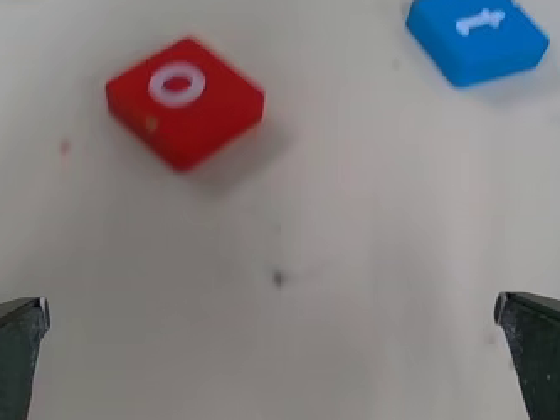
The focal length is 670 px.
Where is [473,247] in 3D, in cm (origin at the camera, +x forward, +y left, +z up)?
(18.6, -5.3, -1.1)

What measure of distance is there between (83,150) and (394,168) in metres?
0.09

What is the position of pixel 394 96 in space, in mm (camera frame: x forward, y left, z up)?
(216, -36, 36)

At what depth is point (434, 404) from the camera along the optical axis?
0.16 m

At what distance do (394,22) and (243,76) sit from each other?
6.5cm

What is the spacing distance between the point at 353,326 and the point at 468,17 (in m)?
0.12

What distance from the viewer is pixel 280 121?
20.4 centimetres

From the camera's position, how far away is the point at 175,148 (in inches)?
7.36

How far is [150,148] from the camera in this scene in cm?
19.4

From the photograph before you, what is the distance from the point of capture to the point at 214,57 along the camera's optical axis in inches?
8.10

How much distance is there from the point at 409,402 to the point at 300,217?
58mm

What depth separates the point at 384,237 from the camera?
0.18m

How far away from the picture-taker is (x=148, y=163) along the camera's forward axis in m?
0.19

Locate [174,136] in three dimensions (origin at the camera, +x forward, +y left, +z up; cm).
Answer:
(18.8, 3.0, 2.0)

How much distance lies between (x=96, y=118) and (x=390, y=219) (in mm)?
91

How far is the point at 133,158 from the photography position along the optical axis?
19.1cm

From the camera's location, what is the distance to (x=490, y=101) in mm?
219
